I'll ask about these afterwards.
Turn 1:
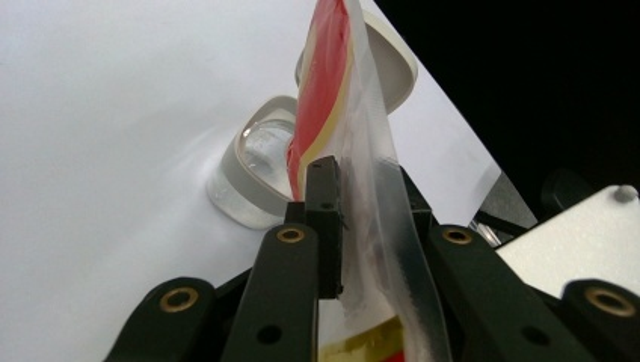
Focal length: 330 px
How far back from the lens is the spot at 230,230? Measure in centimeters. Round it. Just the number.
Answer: 29
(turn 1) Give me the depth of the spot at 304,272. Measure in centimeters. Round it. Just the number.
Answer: 6
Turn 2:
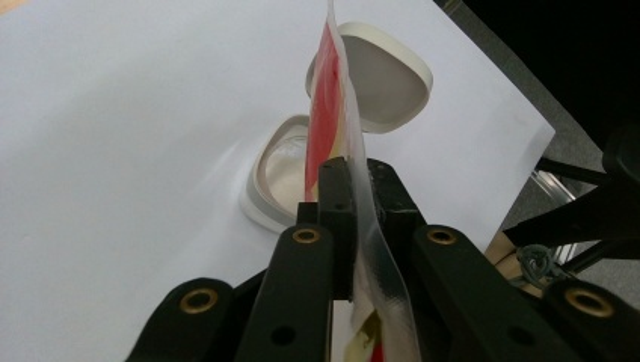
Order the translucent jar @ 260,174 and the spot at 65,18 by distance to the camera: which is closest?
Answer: translucent jar @ 260,174
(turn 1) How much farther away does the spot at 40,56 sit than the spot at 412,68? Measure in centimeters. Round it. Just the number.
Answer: 6
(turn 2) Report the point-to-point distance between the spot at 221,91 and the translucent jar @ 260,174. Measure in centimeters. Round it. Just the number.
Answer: 15
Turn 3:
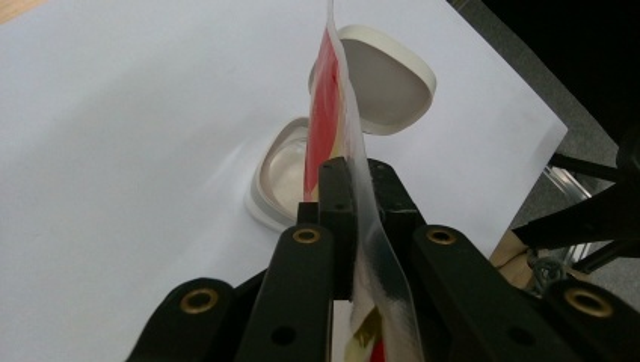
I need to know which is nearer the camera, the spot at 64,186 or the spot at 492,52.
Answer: spot at 64,186
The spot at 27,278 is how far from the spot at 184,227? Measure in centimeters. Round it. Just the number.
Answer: 12
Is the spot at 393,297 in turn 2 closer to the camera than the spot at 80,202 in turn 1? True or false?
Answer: True.
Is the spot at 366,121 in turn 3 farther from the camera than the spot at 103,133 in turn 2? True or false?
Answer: False.
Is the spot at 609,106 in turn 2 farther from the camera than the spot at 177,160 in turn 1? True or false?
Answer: True.
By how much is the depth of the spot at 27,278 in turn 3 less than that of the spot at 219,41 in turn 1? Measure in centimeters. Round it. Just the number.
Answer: 9
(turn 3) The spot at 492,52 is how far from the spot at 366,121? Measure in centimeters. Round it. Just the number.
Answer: 30
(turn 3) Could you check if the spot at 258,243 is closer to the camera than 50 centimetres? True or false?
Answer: True.
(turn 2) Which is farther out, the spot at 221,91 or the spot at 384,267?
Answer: spot at 221,91
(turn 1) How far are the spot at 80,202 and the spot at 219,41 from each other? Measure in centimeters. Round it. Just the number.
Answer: 21
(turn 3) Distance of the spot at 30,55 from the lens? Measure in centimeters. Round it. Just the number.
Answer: 29
